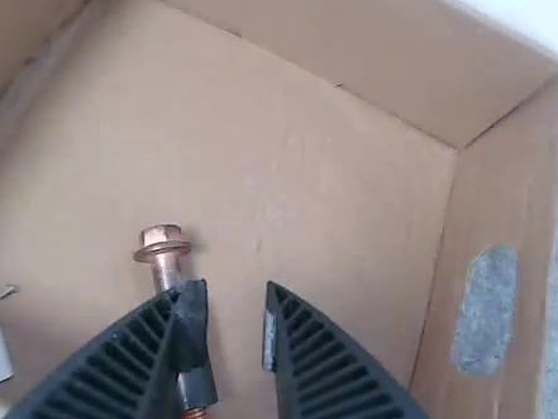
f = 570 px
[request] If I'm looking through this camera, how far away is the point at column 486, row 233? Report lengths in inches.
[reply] 8.9 in
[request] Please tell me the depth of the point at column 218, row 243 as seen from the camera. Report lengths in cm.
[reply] 22.0 cm
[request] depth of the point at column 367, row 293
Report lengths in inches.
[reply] 9.3 in
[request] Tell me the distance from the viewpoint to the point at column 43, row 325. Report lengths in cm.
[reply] 18.8 cm
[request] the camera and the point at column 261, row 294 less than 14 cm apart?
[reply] No
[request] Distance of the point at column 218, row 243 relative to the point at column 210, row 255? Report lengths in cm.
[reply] 0.6 cm
